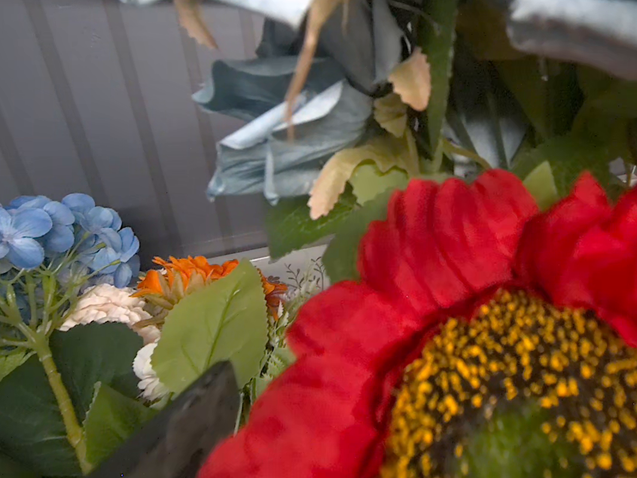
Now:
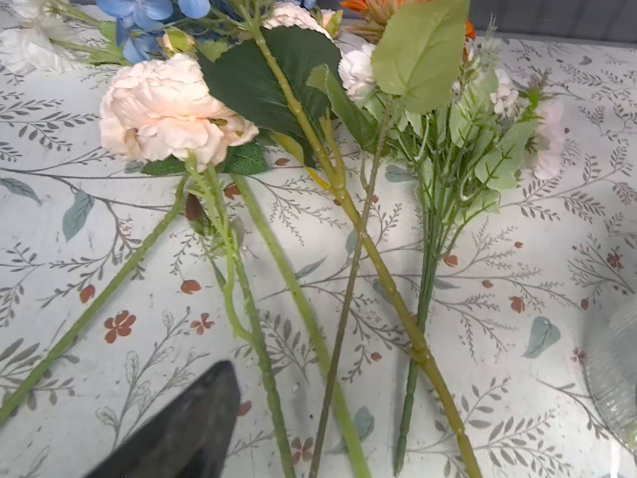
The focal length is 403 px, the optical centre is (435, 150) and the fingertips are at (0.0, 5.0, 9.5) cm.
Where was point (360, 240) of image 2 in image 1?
out of view
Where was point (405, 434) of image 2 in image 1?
out of view
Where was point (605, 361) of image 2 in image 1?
out of view
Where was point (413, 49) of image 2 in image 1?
[204, 333]
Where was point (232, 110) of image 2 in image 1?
out of view
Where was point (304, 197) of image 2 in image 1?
out of view
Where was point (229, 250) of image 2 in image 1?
out of view
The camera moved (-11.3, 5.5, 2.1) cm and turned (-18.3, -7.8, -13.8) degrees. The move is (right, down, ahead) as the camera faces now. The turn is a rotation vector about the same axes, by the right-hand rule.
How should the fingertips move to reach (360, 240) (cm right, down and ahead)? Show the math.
Same point in image 1: out of view, so can't triangulate
Depth by eye ≈ 25.5 cm
Right of the camera ≈ -4.7 cm
Down from the camera ≈ 5.3 cm
Offset = (right, down, depth) − fingertips = (-4.7, 5.3, 25.5) − (0.0, 5.0, 9.5) = (-4.7, 0.3, 16.0) cm
Between the fingers? no
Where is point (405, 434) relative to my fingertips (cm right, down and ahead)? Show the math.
Same point in image 1: out of view, so can't triangulate
Depth by eye ≈ 22.1 cm
Right of the camera ≈ -1.6 cm
Down from the camera ≈ 14.6 cm
Offset = (right, down, depth) − fingertips = (-1.6, 14.6, 22.1) − (0.0, 5.0, 9.5) = (-1.6, 9.6, 12.6) cm
Between the fingers? no
